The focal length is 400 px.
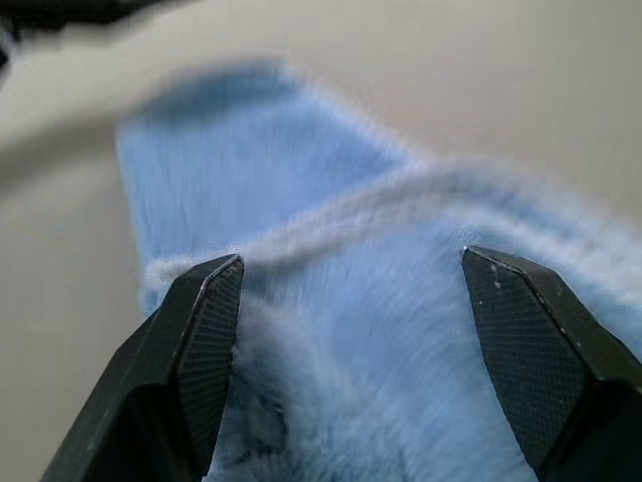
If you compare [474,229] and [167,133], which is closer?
[474,229]

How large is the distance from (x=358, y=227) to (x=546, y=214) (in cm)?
5.1

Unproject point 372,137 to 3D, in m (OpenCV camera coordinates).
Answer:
(0.021, -0.039, 0.149)

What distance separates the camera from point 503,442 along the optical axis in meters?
0.077

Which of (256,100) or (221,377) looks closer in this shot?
(221,377)

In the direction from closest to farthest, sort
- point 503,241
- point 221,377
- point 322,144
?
point 221,377 → point 503,241 → point 322,144

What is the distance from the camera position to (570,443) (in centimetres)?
6.2

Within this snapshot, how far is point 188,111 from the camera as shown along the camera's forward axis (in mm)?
186

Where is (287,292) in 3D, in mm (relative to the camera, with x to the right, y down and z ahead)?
(-7, 14, 102)

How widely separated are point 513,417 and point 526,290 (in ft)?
0.079

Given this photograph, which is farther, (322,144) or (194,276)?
(322,144)

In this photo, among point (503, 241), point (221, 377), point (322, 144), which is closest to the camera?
point (221, 377)

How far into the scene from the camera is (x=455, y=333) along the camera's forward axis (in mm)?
91

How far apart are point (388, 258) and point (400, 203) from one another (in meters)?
0.019

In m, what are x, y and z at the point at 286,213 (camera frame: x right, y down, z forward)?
(-0.009, -0.009, 0.128)

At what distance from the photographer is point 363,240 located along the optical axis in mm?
110

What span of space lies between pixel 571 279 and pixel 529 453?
0.045m

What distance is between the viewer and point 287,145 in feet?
0.511

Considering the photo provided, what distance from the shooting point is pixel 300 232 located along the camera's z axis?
4.41 inches

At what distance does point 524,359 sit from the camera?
72 millimetres

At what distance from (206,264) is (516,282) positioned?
0.064 meters

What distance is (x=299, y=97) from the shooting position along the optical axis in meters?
0.175

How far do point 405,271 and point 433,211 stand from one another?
2.2 centimetres
